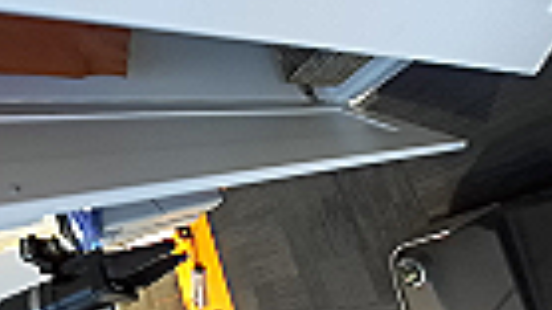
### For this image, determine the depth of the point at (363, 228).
44.4 in

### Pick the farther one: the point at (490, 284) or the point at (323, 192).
the point at (323, 192)

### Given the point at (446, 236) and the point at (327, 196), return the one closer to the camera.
the point at (446, 236)

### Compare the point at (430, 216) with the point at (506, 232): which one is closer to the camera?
the point at (506, 232)

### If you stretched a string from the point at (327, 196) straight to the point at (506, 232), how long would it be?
27.4 in

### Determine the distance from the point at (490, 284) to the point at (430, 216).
14.7 in

